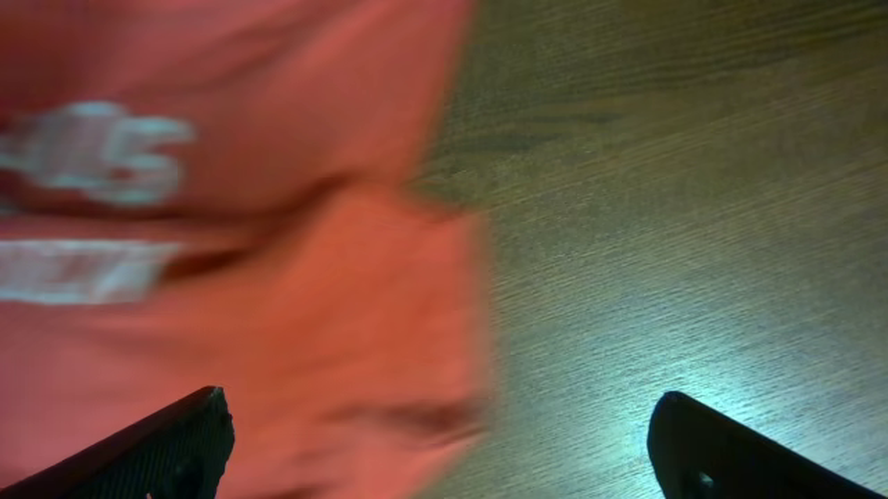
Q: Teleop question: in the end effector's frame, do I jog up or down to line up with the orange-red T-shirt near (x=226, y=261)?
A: down
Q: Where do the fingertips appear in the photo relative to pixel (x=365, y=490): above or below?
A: above
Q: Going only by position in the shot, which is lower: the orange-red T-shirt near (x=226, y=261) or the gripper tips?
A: the gripper tips
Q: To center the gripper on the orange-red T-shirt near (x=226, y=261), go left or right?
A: left
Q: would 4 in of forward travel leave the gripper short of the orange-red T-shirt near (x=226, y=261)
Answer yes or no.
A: yes
